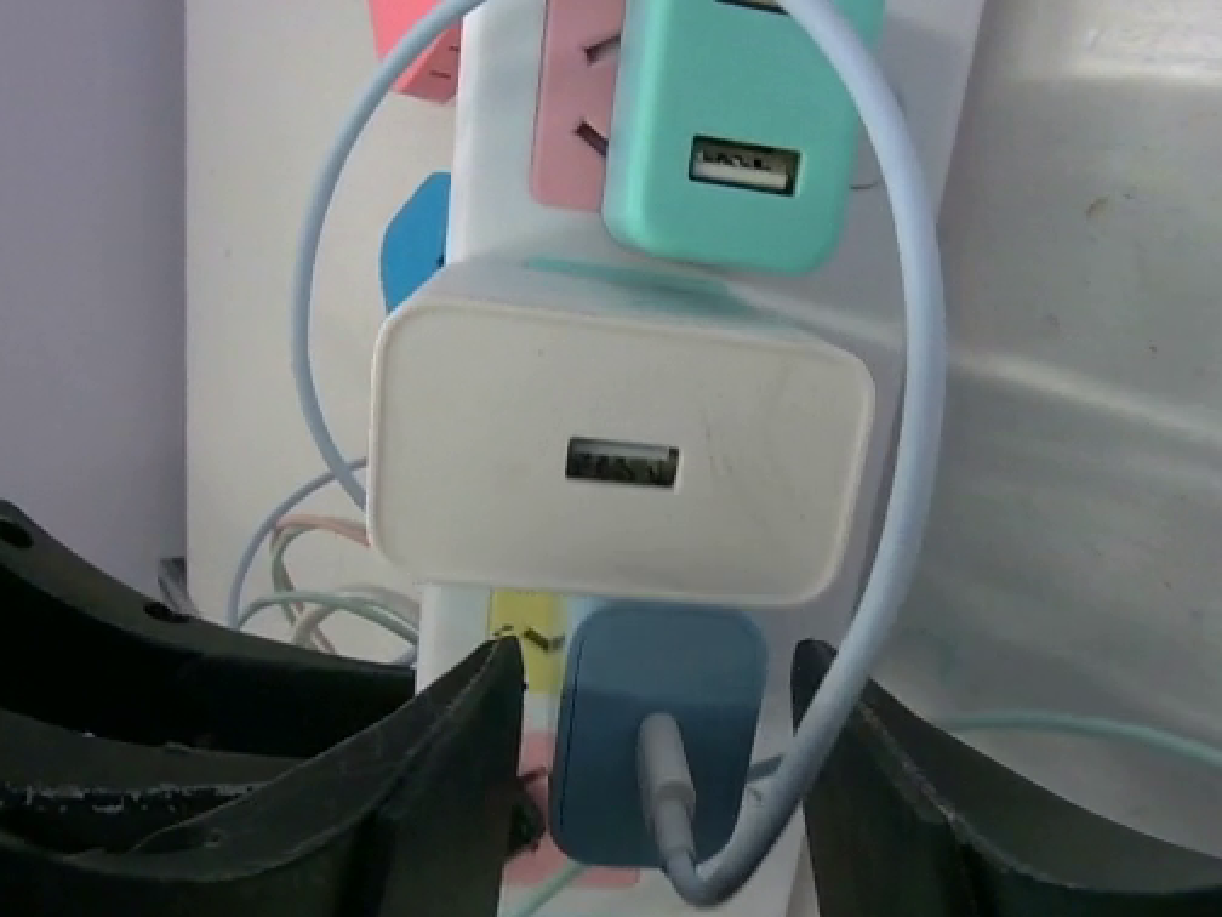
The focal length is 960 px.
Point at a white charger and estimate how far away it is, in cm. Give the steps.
Location: (624, 462)
Opposite edges: (373, 411), (863, 451)
Apparent size = √((863 - 373)² + (451 - 411)²) = 492 px
Physical size ≈ 5.6 cm
Distance from the camera = focal length · physical size / apparent size = 960 · 5.6 / 492 = 10.9 cm
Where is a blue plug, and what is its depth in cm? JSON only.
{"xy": [660, 663], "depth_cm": 12.8}
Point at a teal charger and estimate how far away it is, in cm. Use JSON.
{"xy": [743, 122], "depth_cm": 11.1}
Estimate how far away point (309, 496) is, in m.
0.432
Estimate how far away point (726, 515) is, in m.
0.112
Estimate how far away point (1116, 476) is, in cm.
14.9
